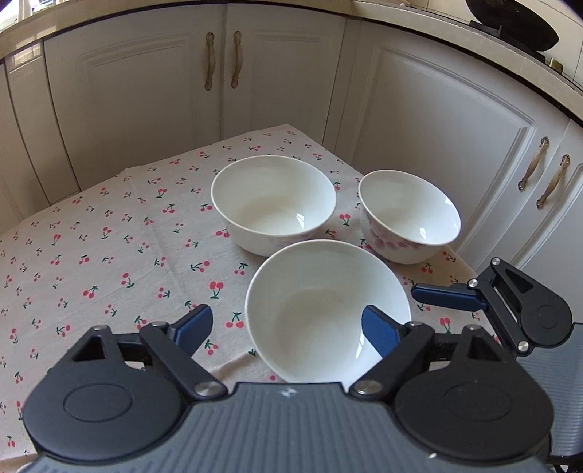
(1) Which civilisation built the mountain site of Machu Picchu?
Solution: Machu Picchu was built by the Inca civilisation.
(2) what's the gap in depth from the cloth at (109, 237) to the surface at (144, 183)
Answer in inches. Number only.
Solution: 2.3
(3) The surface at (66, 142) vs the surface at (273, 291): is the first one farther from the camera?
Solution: yes
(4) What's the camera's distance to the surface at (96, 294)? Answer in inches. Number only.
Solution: 7.9
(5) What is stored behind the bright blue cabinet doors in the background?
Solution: The cabinet doors are white rather than bright blue, and they are closed, so their contents cannot be seen.
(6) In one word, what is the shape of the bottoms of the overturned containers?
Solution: Round
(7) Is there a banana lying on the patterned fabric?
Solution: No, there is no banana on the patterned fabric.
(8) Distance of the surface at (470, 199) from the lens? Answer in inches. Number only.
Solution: 22.0
